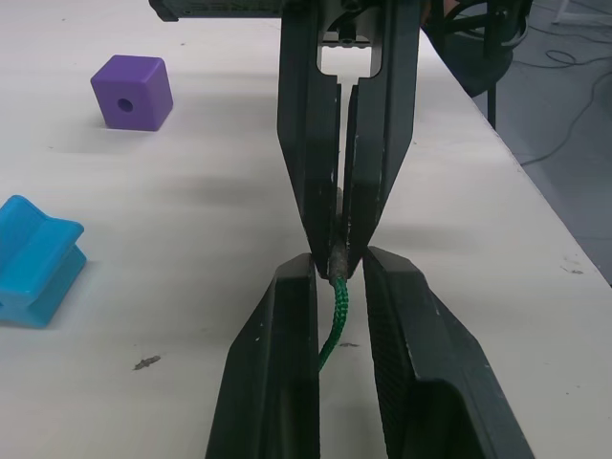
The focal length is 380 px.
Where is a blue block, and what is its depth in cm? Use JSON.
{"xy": [41, 260], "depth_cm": 10.6}
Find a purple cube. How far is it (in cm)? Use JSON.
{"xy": [130, 86], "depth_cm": 17.4}
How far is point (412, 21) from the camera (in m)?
0.092
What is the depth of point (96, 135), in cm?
18.9
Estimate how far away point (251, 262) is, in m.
0.135
